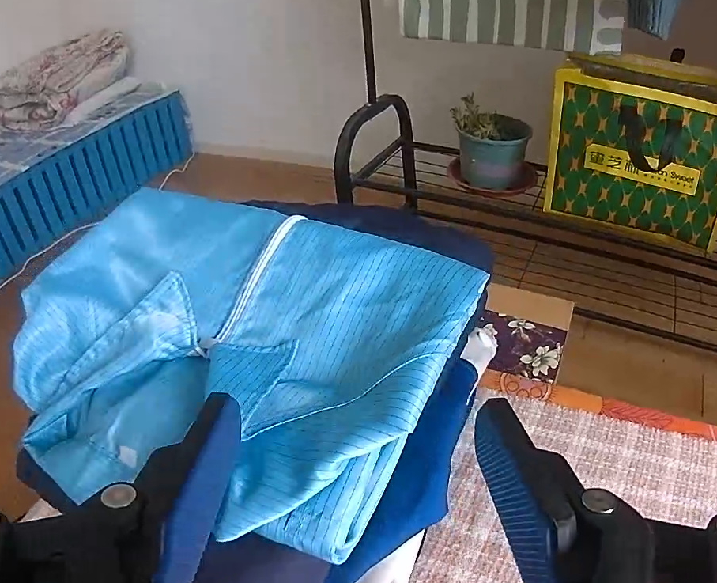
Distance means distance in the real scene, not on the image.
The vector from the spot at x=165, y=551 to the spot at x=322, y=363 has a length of 21.3 cm.
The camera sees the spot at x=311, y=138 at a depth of 155.8 cm.
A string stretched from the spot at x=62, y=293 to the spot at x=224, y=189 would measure 133.7 cm.
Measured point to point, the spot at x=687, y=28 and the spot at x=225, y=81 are 144.8 cm apart.
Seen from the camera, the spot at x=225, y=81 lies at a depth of 157.6 cm.
